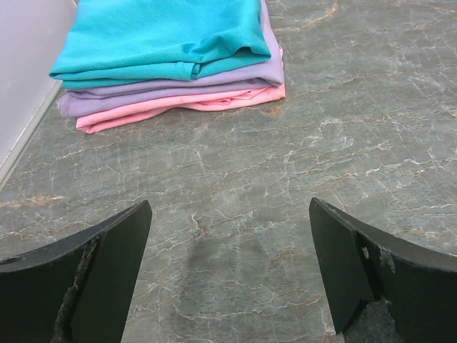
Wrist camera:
Would the gripper have to move left or right to meet the cloth near (123, 42)?
=> Left.
How far is the cloth near (123, 42) in front of your fingers, counting only the direction they point? In centimetres, please. A rough figure will do. Don't use digits.
=> Twenty-one centimetres.
